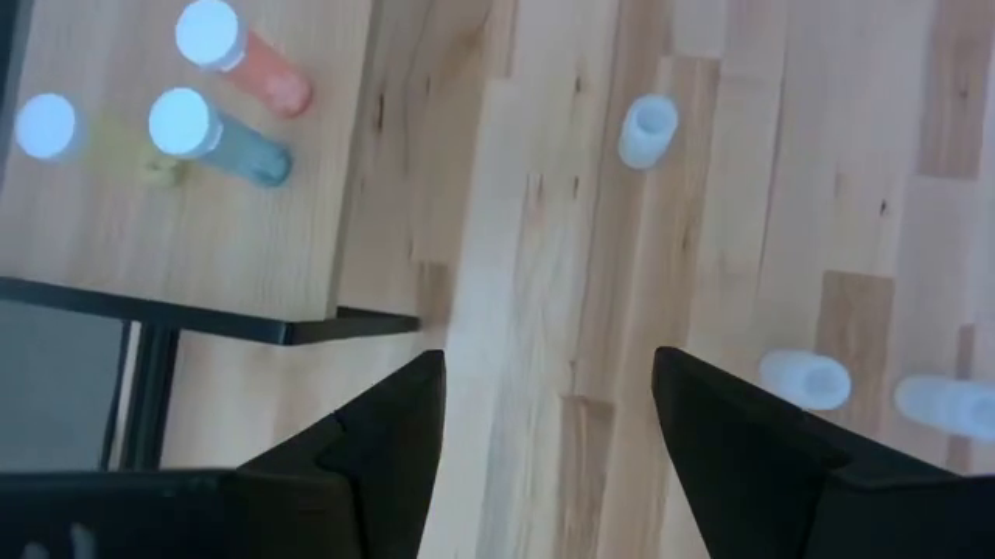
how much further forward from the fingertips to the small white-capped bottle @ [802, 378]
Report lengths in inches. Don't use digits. Seven inches
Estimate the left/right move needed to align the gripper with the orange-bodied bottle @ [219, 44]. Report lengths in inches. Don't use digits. Left: five inches
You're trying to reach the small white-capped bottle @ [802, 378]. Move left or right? Right
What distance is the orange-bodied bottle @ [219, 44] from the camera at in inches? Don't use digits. Eight inches
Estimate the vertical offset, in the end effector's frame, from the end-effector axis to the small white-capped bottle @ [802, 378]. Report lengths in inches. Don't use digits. Down: four inches
